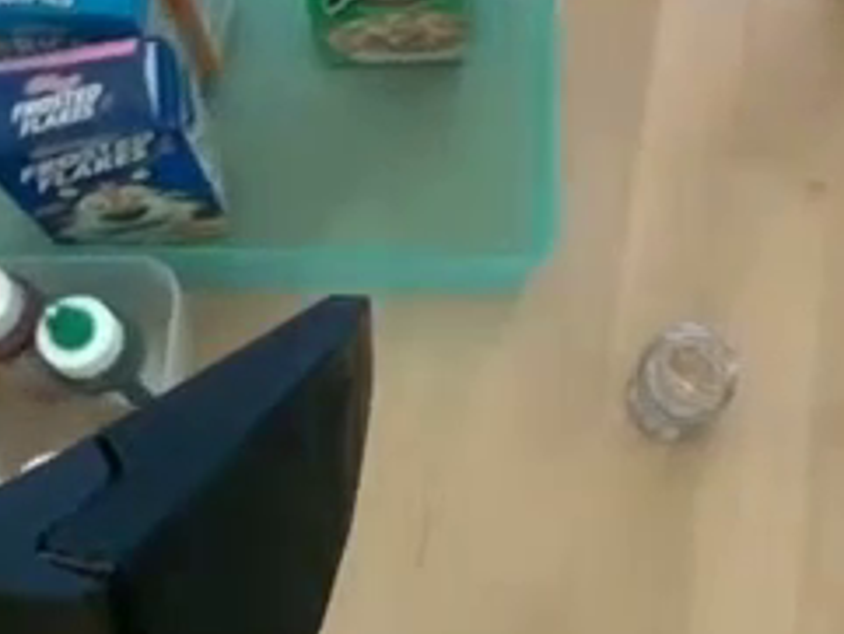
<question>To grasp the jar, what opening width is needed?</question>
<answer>The jar has a width of 0.039 m.</answer>
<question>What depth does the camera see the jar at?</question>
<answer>From the lens, the jar is about 0.456 m away.</answer>
